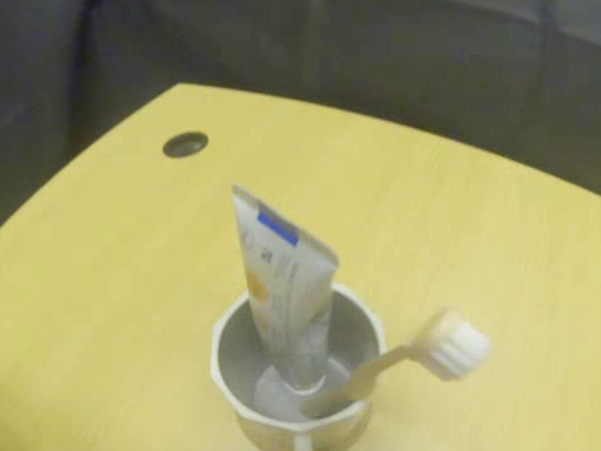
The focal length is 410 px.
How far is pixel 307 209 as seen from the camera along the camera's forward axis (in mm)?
436

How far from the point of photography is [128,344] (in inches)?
12.95

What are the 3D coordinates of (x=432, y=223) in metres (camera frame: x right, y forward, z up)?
(0.138, 0.406, 0.005)

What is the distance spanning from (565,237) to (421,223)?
0.168m

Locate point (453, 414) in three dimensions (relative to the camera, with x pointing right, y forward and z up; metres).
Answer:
(0.116, 0.257, -0.160)

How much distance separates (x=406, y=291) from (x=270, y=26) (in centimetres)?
45.5

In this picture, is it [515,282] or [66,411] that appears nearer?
[66,411]

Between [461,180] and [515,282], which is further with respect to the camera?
[461,180]

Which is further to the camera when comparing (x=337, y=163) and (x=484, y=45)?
(x=337, y=163)

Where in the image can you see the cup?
(304, 436)

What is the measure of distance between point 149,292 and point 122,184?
8.53 inches

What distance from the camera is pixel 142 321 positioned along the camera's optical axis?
1.138 feet

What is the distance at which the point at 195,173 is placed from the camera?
0.503 metres

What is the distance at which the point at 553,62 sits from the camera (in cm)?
34.3

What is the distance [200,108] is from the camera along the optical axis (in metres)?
0.623

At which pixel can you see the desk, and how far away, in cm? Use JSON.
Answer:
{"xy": [591, 323], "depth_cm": 29.5}

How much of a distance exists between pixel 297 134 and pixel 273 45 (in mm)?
166

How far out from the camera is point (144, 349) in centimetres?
32.4

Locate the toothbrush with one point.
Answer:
(425, 350)

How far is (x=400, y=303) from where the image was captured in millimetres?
339

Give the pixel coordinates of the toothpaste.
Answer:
(284,287)
